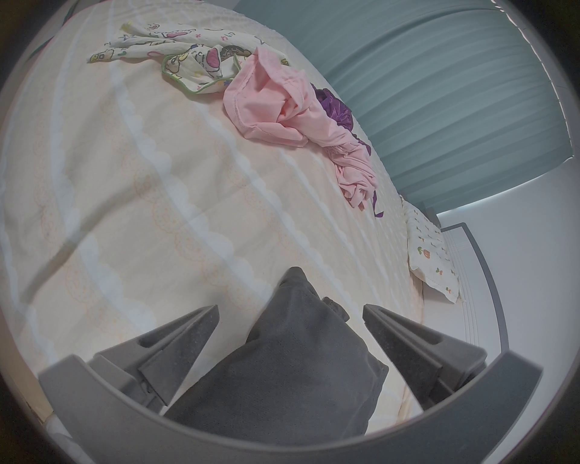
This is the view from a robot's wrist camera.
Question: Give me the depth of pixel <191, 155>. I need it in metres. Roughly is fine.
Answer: 0.12 m

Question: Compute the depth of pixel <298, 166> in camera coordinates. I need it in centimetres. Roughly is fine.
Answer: 22 cm

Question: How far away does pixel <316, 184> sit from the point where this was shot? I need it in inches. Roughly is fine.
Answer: 10 in

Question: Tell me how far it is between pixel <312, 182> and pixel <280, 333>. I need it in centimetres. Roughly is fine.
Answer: 21 cm

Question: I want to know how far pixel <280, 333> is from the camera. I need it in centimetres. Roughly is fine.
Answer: 10 cm

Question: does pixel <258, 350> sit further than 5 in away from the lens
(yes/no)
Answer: no

